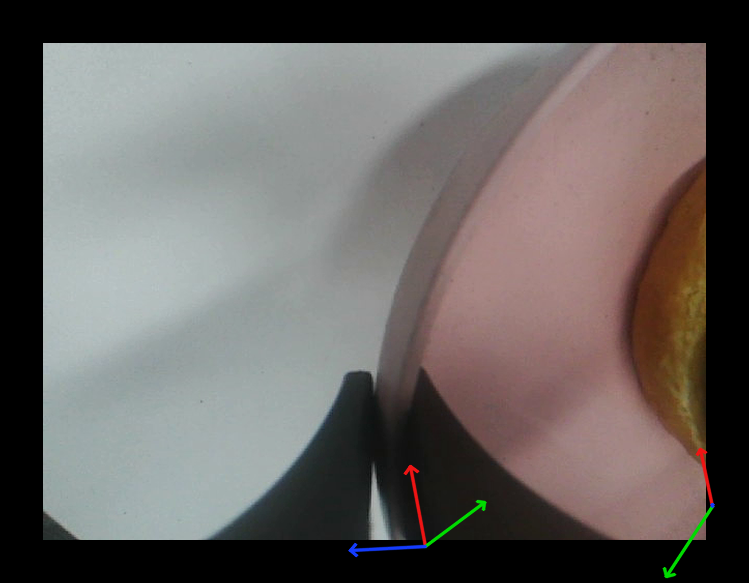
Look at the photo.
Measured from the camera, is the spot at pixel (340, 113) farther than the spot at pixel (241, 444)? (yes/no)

No

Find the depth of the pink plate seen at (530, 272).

125 millimeters

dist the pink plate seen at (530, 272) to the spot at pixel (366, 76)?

91 millimeters

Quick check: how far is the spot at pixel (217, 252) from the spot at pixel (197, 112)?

45 millimeters

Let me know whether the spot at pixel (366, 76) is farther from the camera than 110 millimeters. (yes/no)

Yes

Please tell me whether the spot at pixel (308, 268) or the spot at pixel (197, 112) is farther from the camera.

The spot at pixel (308, 268)

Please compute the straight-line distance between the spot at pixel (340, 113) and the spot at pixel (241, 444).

132 millimeters

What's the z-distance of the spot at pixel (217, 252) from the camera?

176 millimeters

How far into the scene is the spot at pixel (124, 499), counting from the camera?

194 millimeters

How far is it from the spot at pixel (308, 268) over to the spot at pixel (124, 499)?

110 millimeters

